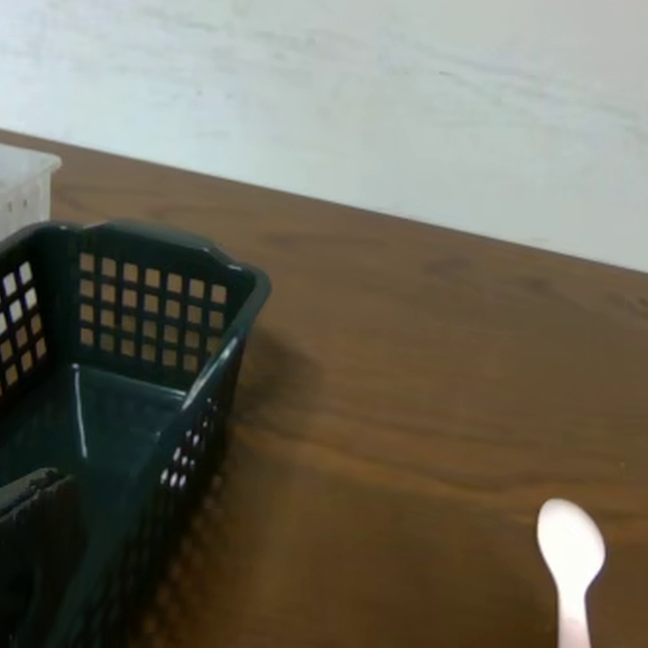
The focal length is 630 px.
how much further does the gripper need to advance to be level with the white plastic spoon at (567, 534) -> 17.1 cm
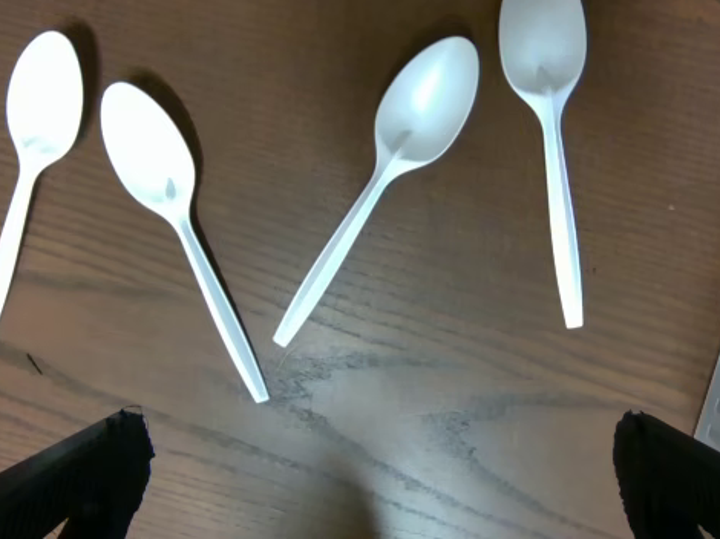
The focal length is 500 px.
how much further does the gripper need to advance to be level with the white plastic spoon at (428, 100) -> 16.0 cm
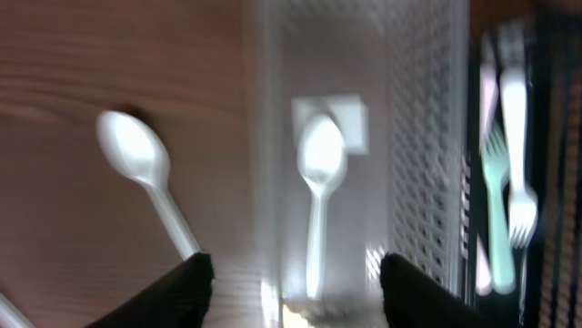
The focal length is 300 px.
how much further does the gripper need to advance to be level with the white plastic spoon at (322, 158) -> 17.5 cm
